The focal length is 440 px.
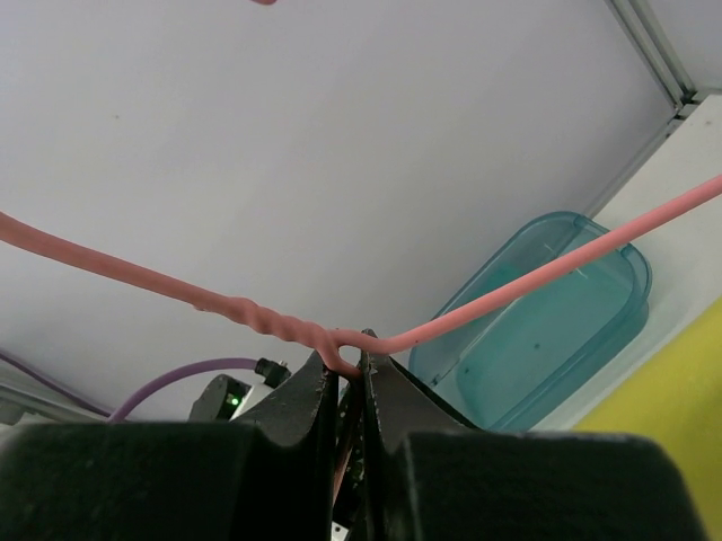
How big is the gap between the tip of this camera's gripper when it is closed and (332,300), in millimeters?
605

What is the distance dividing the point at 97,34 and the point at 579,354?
694mm

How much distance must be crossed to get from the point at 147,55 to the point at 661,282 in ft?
2.356

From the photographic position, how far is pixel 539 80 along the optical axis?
665mm

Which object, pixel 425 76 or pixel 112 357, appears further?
pixel 112 357

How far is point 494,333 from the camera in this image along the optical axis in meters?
0.754

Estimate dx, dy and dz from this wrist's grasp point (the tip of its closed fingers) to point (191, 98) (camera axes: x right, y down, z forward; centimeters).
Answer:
(-21.5, -24.7, 41.7)

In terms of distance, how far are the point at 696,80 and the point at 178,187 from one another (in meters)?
0.811

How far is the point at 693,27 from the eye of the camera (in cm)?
61.0

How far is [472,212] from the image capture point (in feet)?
2.426

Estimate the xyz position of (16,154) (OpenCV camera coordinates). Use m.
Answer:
(-0.434, -0.150, 0.550)

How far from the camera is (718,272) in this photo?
0.535m

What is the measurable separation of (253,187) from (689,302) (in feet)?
1.944

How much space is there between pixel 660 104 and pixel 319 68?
0.575 m

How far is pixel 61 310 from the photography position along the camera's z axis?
2.147 feet

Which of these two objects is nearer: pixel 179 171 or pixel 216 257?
pixel 179 171

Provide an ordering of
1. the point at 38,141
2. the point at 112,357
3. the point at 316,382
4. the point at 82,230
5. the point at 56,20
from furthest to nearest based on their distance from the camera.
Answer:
the point at 112,357 → the point at 82,230 → the point at 38,141 → the point at 56,20 → the point at 316,382

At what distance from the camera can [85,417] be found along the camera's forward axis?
73.4cm

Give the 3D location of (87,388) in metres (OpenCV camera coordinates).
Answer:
(-0.451, 0.188, 0.722)

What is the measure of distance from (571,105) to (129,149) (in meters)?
0.658

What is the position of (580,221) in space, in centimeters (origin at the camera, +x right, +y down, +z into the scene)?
(31.6, -7.6, 63.2)

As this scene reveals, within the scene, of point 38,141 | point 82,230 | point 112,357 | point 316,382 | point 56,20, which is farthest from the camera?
point 112,357

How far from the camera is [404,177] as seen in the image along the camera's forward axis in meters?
0.684

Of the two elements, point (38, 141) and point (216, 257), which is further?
point (216, 257)

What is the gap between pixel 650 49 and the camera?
67.1 centimetres

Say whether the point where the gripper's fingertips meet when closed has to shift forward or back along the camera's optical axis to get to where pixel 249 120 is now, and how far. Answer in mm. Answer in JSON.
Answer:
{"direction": "forward", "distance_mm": 446}

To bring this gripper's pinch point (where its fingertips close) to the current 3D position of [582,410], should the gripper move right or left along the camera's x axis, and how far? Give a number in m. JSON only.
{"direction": "right", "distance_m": 0.295}
